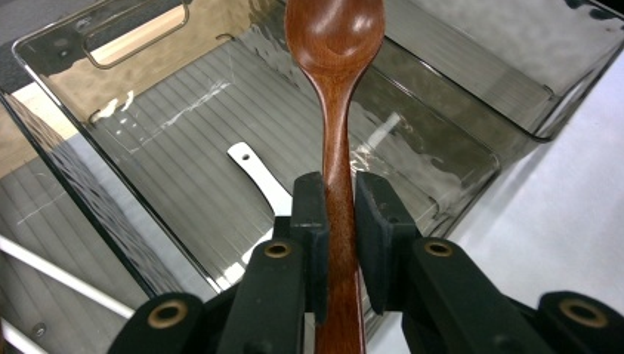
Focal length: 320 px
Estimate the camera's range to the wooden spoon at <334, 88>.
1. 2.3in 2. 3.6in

2

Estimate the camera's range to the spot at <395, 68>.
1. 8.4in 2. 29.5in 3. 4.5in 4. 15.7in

1

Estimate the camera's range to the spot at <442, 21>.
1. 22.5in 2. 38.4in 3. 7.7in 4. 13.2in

4

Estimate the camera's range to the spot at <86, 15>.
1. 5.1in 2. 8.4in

2

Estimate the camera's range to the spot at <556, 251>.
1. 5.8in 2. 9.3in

2

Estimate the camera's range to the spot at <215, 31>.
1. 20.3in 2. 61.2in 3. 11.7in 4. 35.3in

3

